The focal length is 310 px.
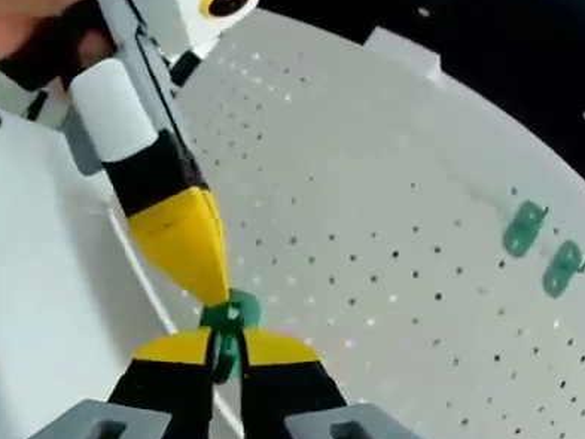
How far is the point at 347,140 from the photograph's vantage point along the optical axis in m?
0.278

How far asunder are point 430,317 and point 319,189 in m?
0.148

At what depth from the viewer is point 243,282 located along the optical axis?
0.986 feet

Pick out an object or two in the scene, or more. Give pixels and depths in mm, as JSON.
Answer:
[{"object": "green hook assembly", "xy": [228, 325], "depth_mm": 117}, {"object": "white perforated mounting plate", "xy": [414, 261], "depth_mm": 239}]

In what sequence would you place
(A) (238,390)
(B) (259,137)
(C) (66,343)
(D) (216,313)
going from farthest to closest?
(B) (259,137)
(A) (238,390)
(C) (66,343)
(D) (216,313)

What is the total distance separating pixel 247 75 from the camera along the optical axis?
1.120 feet

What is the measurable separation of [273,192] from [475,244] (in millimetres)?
191

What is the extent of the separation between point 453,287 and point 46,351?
0.325 m

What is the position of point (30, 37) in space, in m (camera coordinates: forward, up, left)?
(0.091, 0.084, 0.120)

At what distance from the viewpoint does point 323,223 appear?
0.277 meters

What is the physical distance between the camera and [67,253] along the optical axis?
0.287m

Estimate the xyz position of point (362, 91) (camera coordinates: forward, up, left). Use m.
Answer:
(0.278, 0.118, -0.071)

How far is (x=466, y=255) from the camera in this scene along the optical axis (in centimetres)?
22.1

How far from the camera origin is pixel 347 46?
0.290 m

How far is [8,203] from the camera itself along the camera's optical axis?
25.3 cm

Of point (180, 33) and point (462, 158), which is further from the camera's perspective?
point (462, 158)

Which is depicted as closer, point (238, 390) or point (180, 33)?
point (180, 33)

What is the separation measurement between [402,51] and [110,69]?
10.013 ft
